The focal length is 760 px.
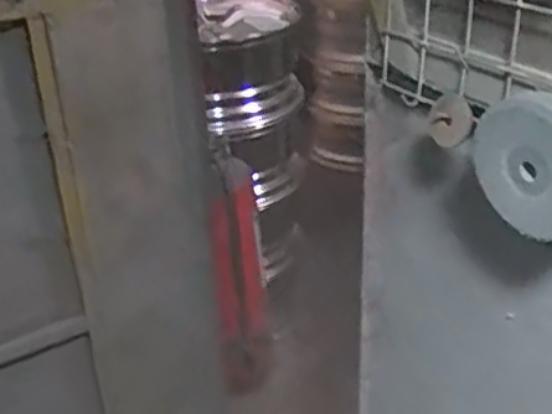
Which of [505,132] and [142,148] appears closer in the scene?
[505,132]

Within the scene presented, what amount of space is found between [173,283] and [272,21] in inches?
28.88

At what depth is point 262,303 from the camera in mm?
1624

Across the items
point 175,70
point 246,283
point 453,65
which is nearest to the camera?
point 453,65

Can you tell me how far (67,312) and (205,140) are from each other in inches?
15.67

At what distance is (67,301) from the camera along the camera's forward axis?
135.4cm

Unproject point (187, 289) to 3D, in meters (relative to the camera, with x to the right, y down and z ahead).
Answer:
(-0.174, 0.163, 1.496)

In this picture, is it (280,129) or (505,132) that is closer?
(505,132)

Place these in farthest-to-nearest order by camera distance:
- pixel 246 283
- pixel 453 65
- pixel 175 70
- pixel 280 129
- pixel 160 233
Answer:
pixel 280 129 > pixel 246 283 > pixel 160 233 > pixel 175 70 > pixel 453 65

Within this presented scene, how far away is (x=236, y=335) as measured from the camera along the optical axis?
160.8cm

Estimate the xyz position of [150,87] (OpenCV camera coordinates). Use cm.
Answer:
(-20.1, -19.2, 121.7)

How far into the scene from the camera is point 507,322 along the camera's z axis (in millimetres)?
772

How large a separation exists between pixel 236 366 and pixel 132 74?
2.512ft

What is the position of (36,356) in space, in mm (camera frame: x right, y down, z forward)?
(-427, 267, 1351)

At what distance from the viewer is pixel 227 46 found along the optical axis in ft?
5.594

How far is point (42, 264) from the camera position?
1309 mm

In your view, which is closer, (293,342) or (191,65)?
(191,65)

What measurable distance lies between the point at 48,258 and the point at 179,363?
1.288 ft

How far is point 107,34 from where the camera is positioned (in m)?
1.164

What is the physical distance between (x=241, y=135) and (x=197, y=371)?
1.863 ft

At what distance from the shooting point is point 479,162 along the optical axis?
65.9 cm

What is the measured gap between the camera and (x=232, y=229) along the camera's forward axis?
151.1 cm

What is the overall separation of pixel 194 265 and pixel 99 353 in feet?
0.795
